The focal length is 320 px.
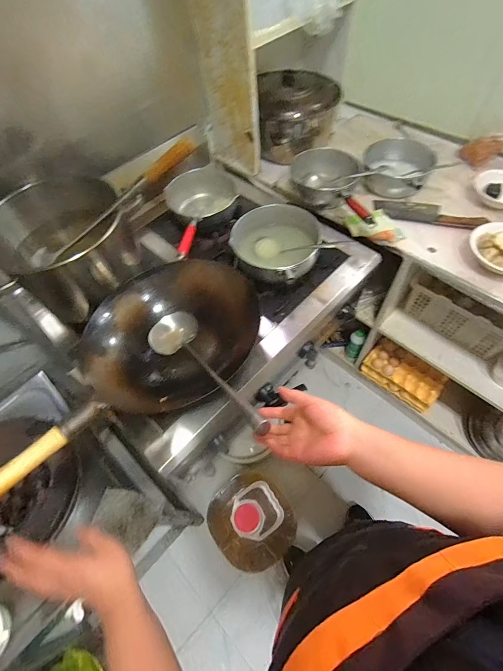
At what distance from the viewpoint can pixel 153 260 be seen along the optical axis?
0.848 metres

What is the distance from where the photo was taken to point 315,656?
0.218 metres

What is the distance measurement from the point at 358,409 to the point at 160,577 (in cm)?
95.4

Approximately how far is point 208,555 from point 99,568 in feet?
2.907

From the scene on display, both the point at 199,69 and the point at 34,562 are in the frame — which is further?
the point at 199,69

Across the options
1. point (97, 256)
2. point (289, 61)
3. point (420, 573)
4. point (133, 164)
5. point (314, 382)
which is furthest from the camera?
point (314, 382)

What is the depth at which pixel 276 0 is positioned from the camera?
758 mm

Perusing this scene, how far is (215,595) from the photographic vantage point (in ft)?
3.467

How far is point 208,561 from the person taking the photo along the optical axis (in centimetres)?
109.5

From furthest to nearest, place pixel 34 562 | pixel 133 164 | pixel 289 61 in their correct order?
pixel 289 61 > pixel 133 164 > pixel 34 562

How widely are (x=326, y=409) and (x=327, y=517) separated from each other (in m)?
0.881

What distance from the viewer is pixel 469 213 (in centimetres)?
87.5

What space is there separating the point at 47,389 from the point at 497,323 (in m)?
1.208

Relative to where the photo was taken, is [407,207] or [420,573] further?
[407,207]

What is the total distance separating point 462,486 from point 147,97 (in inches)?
47.27

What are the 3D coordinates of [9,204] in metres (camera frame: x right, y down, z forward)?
(-0.504, -0.273, 0.664)

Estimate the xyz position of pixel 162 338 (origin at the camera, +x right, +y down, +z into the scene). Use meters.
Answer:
(-0.189, 0.007, 0.682)

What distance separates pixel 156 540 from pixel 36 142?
3.753 ft

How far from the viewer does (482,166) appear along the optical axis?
997mm

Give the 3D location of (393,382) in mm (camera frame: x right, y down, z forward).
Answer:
(533, 177, 1200)

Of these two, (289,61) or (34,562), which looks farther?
(289,61)

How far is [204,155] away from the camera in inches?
41.16

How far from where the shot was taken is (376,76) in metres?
1.266
